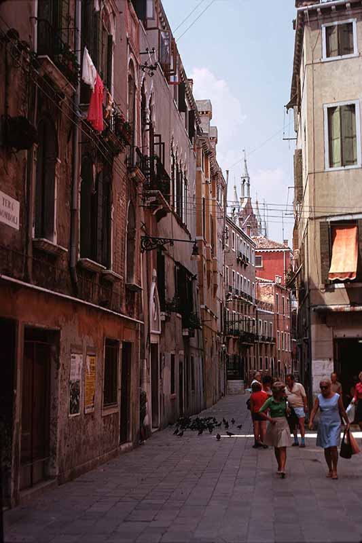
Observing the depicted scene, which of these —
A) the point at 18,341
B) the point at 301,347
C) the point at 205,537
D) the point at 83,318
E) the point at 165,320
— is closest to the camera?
the point at 205,537

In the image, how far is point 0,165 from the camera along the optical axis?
9.30 meters

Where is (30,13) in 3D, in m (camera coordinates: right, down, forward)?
(-2.10, -3.60, 10.39)

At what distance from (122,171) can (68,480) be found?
7.52 m

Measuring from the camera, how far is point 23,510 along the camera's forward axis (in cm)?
927

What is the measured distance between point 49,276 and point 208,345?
2885 centimetres

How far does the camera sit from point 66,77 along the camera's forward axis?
38.2 ft

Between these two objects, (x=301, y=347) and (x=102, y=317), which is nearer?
(x=102, y=317)

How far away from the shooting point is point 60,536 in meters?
7.86

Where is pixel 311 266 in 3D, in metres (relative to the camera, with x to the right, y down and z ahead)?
(4.00, -0.16, 22.89)

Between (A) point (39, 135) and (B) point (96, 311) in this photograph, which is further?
(B) point (96, 311)

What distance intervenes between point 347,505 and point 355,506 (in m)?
0.14

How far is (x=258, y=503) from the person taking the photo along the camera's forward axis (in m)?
9.71

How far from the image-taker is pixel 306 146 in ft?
78.4

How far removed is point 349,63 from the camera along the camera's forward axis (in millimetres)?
23047

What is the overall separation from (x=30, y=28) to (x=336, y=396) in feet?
24.2

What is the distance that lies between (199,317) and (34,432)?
67.9ft

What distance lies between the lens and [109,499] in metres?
10.1

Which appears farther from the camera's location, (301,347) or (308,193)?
(301,347)

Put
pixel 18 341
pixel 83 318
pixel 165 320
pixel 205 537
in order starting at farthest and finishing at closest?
pixel 165 320 → pixel 83 318 → pixel 18 341 → pixel 205 537

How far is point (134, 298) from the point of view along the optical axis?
1806 cm

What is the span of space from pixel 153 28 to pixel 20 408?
51.0 feet

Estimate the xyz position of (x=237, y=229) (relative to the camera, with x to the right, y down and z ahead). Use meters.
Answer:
(5.08, -3.82, 67.12)
